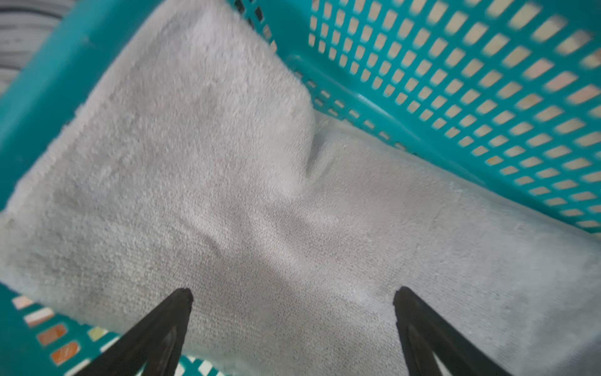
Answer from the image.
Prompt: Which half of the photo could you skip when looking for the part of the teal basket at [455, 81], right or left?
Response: left

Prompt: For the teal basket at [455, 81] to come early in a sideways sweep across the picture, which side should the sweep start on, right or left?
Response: right

